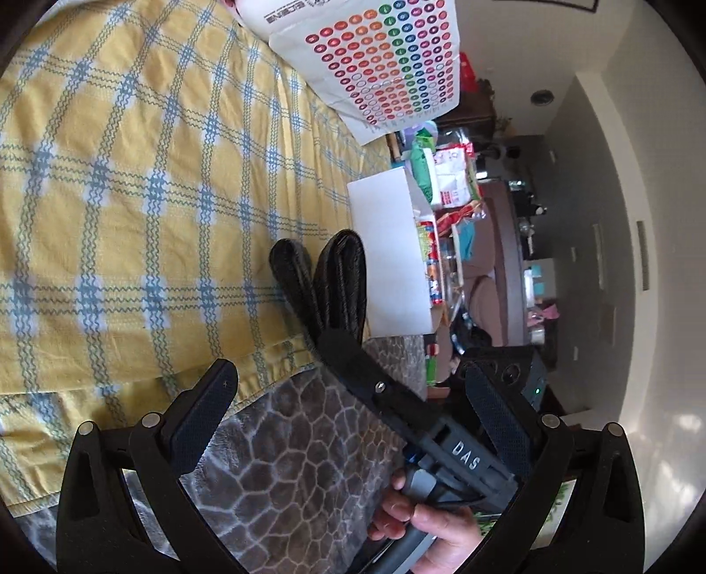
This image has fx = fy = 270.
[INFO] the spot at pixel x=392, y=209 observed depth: 0.290 meters
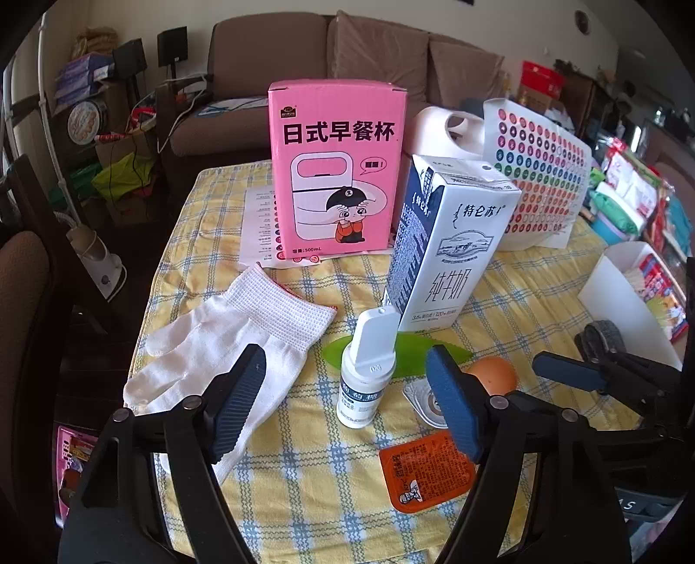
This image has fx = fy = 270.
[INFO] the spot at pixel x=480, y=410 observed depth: 0.071 meters
